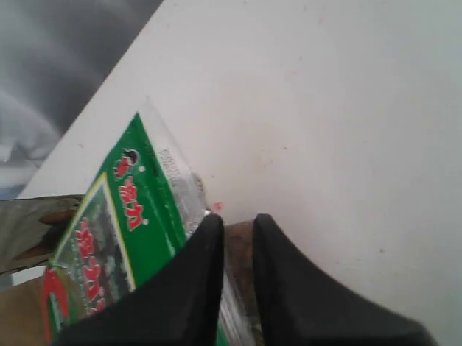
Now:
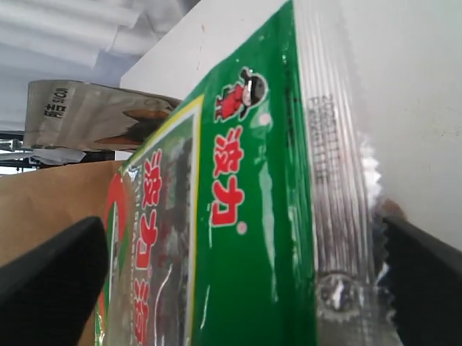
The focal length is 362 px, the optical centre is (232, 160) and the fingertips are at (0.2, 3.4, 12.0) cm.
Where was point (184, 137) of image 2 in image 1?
[99, 203]
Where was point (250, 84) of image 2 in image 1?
[129, 155]
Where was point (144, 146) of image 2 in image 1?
[70, 226]
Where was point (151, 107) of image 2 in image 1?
[62, 208]
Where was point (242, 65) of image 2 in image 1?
[122, 147]
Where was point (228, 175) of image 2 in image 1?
[131, 202]
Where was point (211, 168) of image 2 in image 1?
[121, 204]
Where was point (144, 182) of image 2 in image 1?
[79, 246]
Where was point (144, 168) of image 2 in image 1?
[75, 238]
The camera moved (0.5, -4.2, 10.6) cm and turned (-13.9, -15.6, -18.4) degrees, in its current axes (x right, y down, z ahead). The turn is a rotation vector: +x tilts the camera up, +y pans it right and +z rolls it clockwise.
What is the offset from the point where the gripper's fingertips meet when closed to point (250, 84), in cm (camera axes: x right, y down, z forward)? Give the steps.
In image 1: (129, 155)
Lens distortion: small
With the camera's turn undone = (129, 155) rotated by (13.9, 15.6, 18.4) degrees = (248, 51)
Shift in y = 51 − 84 = -33 px
Pixels from centre = 51 − 160 = -109 px
Depth = (focal length × move down − pixels from centre × move ahead) / shift = (362 × (-4.2) − (-109) × 10.6) / (-33) = (-1520.4 − (-1155.4)) / (-33) = -365 / (-33) = 11.1 cm
Right of the camera = (x − centre x) × depth / focal length = (250 − 232) × 11.1 / 362 = 0.6 cm
Down from the camera = (y − centre y) × depth / focal length = (84 − 160) × 11.1 / 362 = -2.3 cm
Offset = (right, down, depth) − fingertips = (0.6, -2.3, 11.1) − (0.2, 3.4, 12.0) = (0.4, -5.7, -0.9) cm
Between the fingers? no
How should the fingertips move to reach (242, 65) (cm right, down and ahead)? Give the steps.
In image 1: (122, 147)
Lens distortion: small
With the camera's turn undone = (122, 147) rotated by (13.9, 15.6, 18.4) degrees = (244, 41)
Shift in y = 41 − 65 = -24 px
Pixels from centre = 41 − 160 = -119 px
Depth = (focal length × move down − pixels from centre × move ahead) / shift = (362 × (-4.2) − (-119) × 10.6) / (-24) = (-1520.4 − (-1261.4)) / (-24) = -259 / (-24) = 10.8 cm
Right of the camera = (x − centre x) × depth / focal length = (242 − 232) × 10.8 / 362 = 0.3 cm
Down from the camera = (y − centre y) × depth / focal length = (65 − 160) × 10.8 / 362 = -2.8 cm
Offset = (right, down, depth) − fingertips = (0.3, -2.8, 10.8) − (0.2, 3.4, 12.0) = (0.1, -6.2, -1.2) cm
Between the fingers? no
